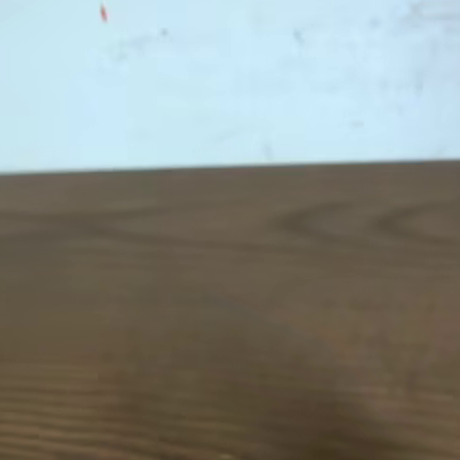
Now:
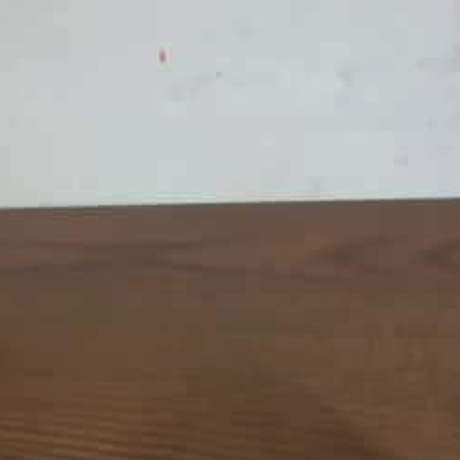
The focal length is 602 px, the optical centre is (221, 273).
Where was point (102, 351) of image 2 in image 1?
[49, 331]
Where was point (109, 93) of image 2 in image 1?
[48, 53]
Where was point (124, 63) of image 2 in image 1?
[62, 21]
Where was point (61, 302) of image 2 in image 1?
[5, 278]
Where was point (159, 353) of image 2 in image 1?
[108, 332]
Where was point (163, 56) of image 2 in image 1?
[103, 13]
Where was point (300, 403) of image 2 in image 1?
[251, 381]
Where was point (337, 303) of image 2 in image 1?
[289, 275]
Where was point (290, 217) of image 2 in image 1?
[243, 183]
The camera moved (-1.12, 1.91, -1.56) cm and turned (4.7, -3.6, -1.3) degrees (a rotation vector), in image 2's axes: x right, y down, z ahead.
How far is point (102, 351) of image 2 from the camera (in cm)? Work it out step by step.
Same point in image 1: (49, 331)
Lens distortion: small
Corrected for the turn = (49, 331) rotated by (-4.7, 3.6, 1.3) degrees = (86, 377)
Shift in y = 377 - 351 = 26 px
Pixels from centre = 377 - 273 = 104 px
Depth = (focal length · move down - pixels from centre · move ahead) / shift = (602 · 1.91 - 104 · (-1.56)) / 26 = (1149.82 - (-162.24)) / 26 = 1312.06 / 26 = 50.5 cm
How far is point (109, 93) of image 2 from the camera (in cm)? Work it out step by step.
Same point in image 1: (48, 53)
Lens distortion: small
Corrected for the turn = (48, 53) rotated by (-4.7, 3.6, 1.3) degrees = (96, 107)
Shift in y = 107 - 93 = 14 px
Pixels from centre = 107 - 273 = -166 px
Depth = (focal length · move down - pixels from centre · move ahead) / shift = (602 · 1.91 - (-166) · (-1.56)) / 14 = (1149.82 - 258.96) / 14 = 890.86 / 14 = 63.6 cm
